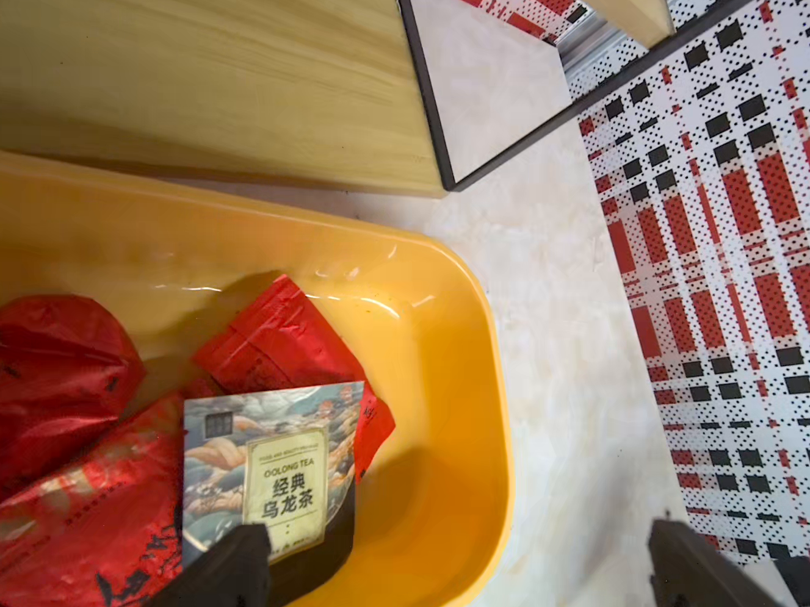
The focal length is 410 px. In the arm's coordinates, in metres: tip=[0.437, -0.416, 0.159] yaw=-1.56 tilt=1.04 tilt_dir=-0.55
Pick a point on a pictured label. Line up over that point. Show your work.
Pictured label: pixel (277, 474)
Going straight down, the gripper lands at: (277, 513)
Gap right in the picture ≈ -0.004 m
Gap up in the picture ≈ 0.014 m
Picture right, in the arm's axes = (cos(yaw), sin(yaw)) = (cos(-1.56), sin(-1.56)) = (0.011, -1.000)
Picture up, in the arm's axes = (-sin(yaw), cos(yaw)) = (1.000, 0.011)
Move = gap right × picture right + gap up × picture up = -0.004 × (0.011, -1.000) + 0.014 × (1.000, 0.011) = (0.014, 0.004) m
Target = tip + move = (0.437, -0.416) + (0.014, 0.004) = (0.451, -0.412) m
Length of the move = √(0.014² + 0.004²) = 0.015 m
Lined up before moving (within 0.02 m)? 0.015 < 0.02, so yes
